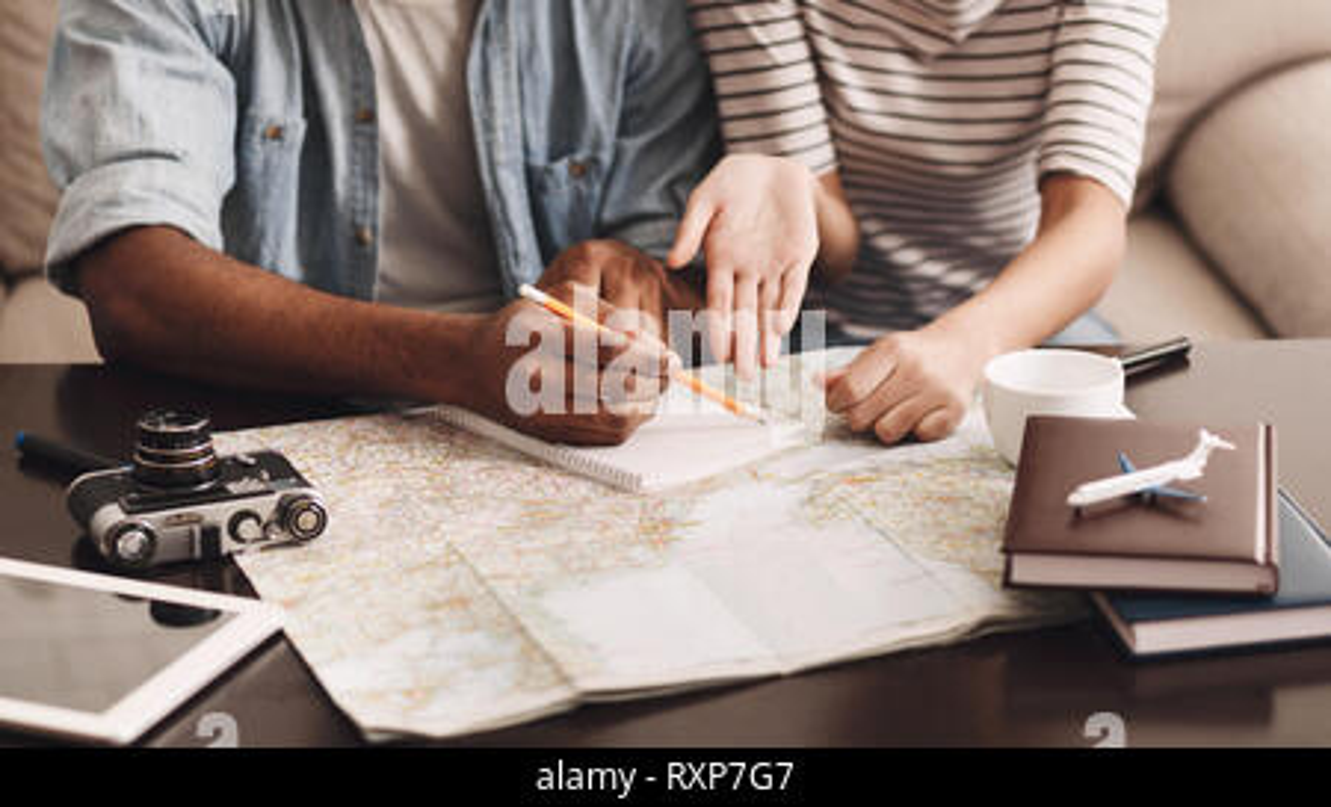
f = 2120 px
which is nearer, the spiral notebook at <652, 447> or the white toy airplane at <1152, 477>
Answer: The white toy airplane
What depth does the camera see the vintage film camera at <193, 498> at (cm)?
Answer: 113.7 centimetres
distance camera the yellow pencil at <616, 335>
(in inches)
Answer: 50.2 inches
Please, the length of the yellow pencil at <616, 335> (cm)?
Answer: 17.4 centimetres
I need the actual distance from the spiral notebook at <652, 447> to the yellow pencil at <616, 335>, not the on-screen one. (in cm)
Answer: 7.2 centimetres
